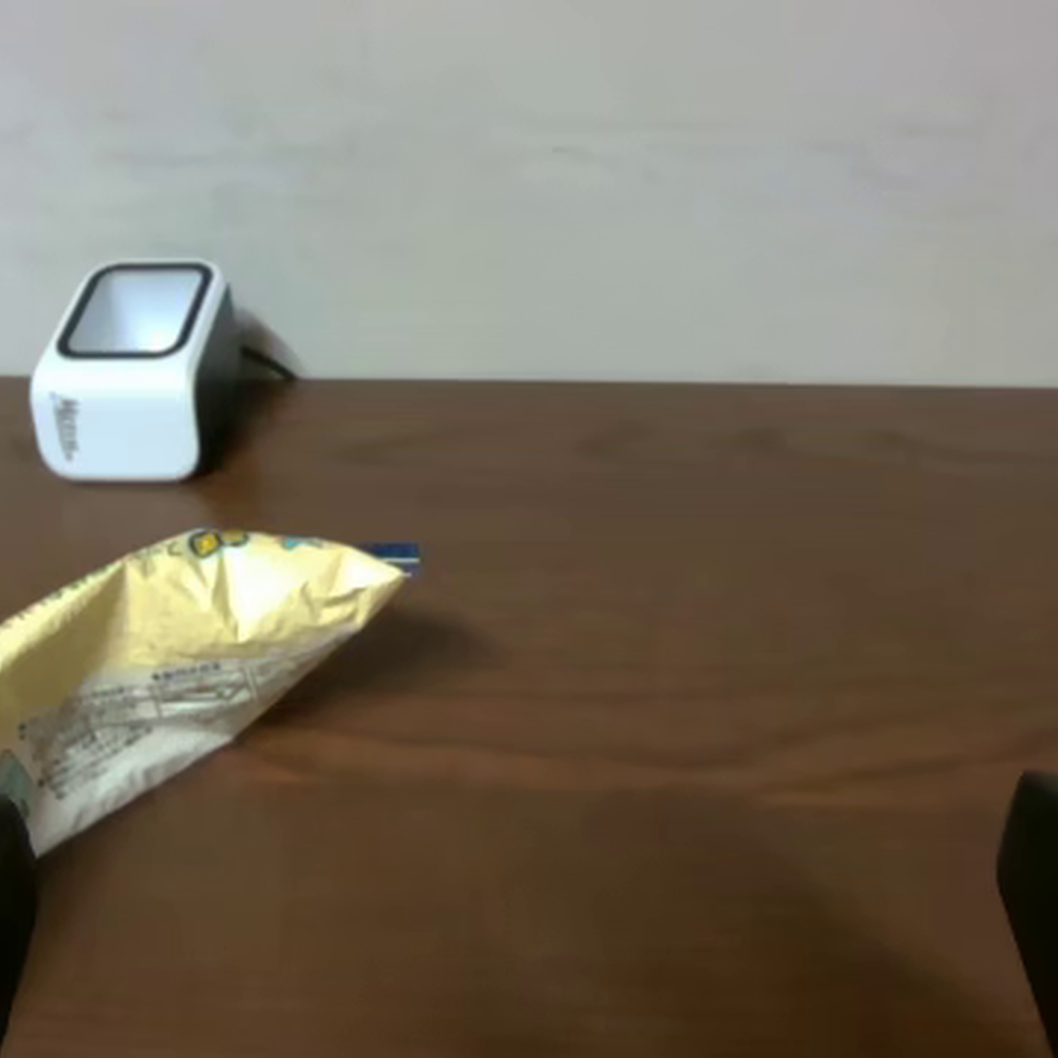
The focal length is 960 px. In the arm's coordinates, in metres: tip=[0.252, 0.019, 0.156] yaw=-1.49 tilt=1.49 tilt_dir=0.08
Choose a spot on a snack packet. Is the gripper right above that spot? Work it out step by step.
Snack packet: at (66, 709)
Spot straight below the gripper: below the picture
Gap right in the picture ~ -0.131 m
Gap up in the picture ~ 0.152 m
Picture right, in the arm's axes = (cos(yaw), sin(yaw)) = (cos(-1.49), sin(-1.49)) = (0.081, -0.997)
Picture up, in the arm's axes = (-sin(yaw), cos(yaw)) = (0.997, 0.081)
Move = gap right * picture right + gap up * picture up = -0.131 * (0.081, -0.997) + 0.152 * (0.997, 0.081) = (0.141, 0.143) m
Target = tip + move = (0.252, 0.019) + (0.141, 0.143) = (0.393, 0.162) m
Distance to move = sqrt(0.141**2 + 0.143**2) = 0.201 m
Lined up (within 0.02 m)? 0.201 >= 0.02, so no
